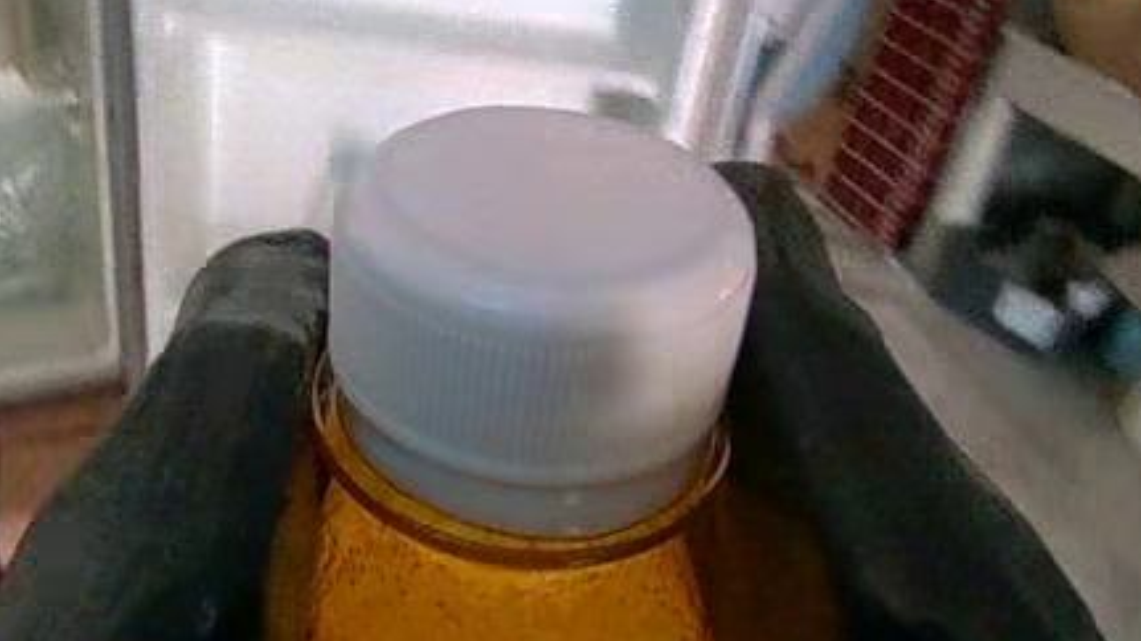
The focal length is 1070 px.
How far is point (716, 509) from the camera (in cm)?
7.6
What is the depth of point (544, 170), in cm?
7.6
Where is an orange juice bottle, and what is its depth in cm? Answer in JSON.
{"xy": [544, 266], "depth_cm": 6.4}
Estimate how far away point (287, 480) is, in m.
0.063
